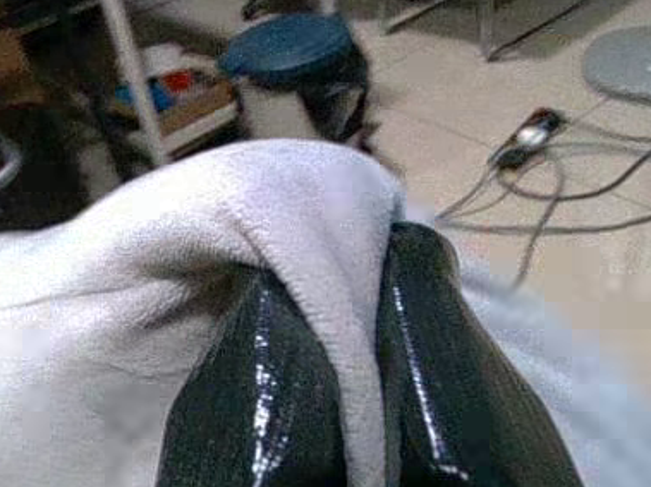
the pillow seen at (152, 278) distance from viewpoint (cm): 10.0
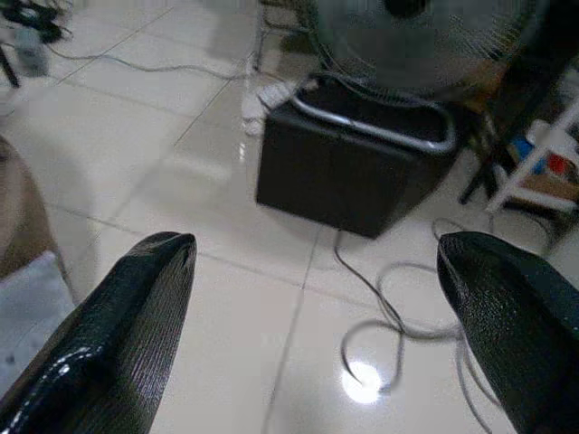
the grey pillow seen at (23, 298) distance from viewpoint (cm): 44.7
